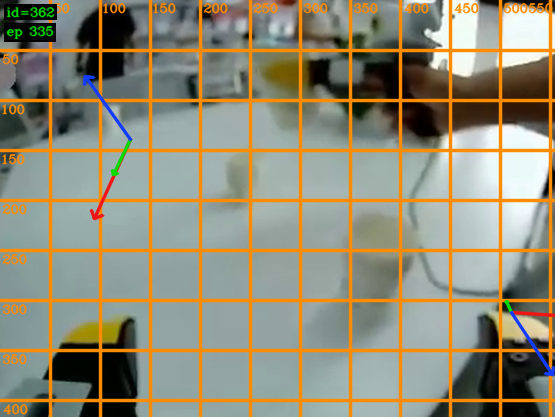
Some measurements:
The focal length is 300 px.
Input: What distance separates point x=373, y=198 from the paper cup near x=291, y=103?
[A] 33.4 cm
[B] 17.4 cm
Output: A
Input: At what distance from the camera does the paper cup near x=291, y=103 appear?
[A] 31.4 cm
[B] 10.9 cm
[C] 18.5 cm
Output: A
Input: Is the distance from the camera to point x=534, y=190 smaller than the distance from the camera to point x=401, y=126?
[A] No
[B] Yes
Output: A
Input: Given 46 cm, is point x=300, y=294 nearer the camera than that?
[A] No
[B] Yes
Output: B
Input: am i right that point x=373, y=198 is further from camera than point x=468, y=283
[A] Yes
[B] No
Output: A
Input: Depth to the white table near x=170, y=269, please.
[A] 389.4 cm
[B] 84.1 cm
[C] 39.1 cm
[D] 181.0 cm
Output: C
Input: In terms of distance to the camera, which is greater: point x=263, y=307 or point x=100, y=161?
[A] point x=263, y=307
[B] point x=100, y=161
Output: B
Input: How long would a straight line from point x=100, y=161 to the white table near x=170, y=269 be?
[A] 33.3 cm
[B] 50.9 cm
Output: B
